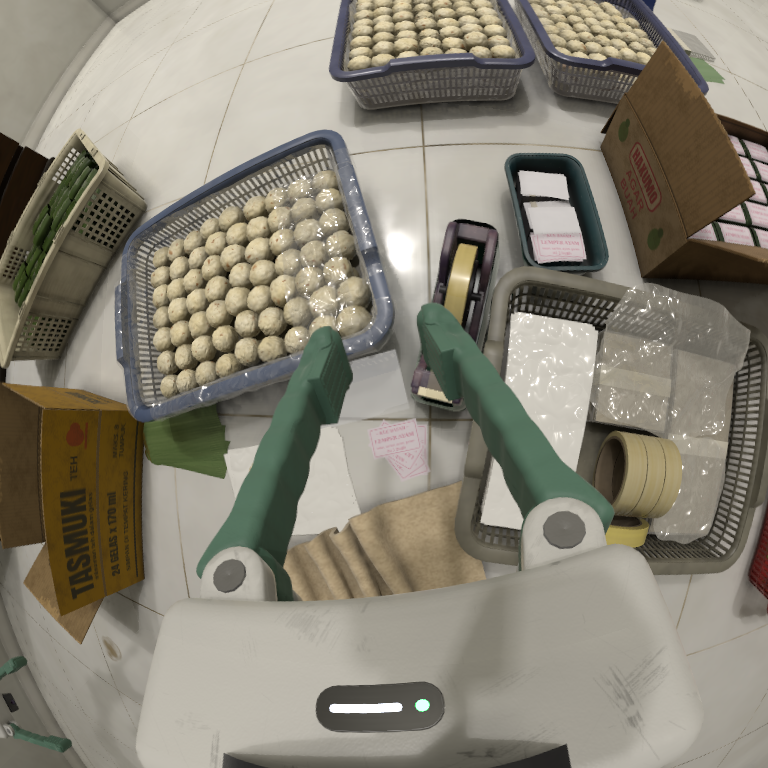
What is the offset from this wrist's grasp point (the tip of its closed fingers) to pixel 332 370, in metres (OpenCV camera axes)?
(-0.022, 0.013, -0.021)

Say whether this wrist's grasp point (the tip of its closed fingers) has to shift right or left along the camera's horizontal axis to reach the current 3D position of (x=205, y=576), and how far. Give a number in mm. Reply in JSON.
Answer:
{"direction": "left", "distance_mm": 43}

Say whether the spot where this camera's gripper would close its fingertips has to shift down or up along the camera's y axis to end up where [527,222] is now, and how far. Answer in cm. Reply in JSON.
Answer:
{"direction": "up", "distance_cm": 17.8}

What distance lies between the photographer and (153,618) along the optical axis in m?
0.50

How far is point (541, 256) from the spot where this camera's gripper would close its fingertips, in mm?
302

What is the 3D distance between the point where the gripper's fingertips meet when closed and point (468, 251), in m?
0.20

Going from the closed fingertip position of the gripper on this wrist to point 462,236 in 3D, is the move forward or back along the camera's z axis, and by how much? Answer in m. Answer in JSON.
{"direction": "forward", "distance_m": 0.185}

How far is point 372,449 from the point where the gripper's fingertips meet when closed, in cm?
28.2

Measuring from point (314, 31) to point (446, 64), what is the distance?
1.571 feet

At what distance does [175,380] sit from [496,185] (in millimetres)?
526

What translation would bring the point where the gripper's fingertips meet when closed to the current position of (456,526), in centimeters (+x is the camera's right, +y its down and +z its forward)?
(7.1, 15.7, 15.0)

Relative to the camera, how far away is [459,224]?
1.190 ft

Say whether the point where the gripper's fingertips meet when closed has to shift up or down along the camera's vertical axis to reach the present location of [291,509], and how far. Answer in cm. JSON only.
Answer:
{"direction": "down", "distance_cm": 5.9}

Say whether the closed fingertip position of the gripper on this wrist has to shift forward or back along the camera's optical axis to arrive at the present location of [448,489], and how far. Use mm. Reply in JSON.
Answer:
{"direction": "forward", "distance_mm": 236}

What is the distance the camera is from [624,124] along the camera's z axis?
0.31 meters

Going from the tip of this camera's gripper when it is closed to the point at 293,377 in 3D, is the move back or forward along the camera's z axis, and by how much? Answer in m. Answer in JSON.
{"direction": "back", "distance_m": 0.029}

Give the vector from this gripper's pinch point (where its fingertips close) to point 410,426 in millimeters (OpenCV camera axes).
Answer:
(32, 70, 255)

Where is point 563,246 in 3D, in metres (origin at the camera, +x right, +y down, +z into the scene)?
(0.214, -0.164, 0.371)

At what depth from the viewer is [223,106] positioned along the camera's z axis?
0.56 meters

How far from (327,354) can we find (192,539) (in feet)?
1.69
